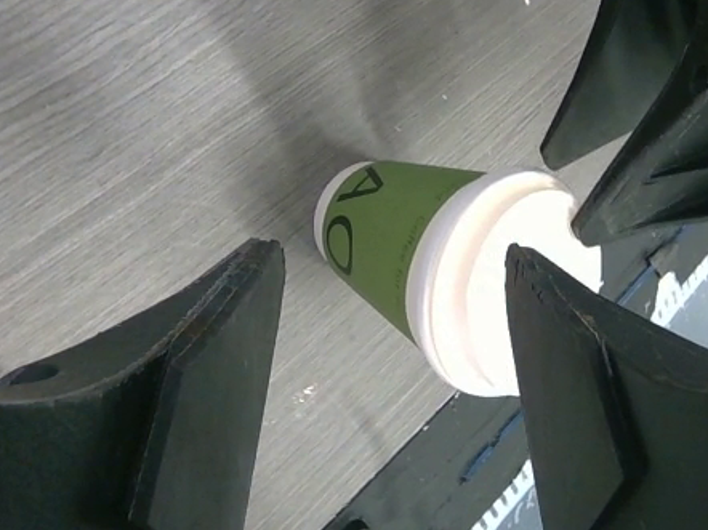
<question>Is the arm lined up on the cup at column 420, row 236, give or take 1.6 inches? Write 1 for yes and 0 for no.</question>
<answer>0</answer>
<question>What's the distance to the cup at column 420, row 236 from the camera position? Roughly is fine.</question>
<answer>around 9 inches</answer>
